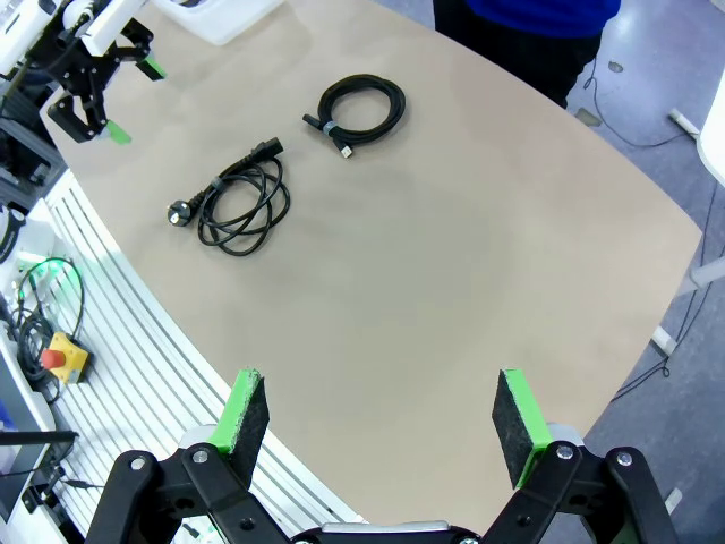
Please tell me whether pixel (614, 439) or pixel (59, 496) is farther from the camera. pixel (614, 439)
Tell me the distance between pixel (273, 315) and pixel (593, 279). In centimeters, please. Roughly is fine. 41 centimeters
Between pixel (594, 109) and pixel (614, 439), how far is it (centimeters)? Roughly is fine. 131 centimeters
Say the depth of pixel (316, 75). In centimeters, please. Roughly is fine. 59 centimeters
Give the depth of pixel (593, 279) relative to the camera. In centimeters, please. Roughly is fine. 47 centimeters
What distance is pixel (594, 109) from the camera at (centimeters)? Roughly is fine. 147 centimeters
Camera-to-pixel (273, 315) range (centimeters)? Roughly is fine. 51 centimeters
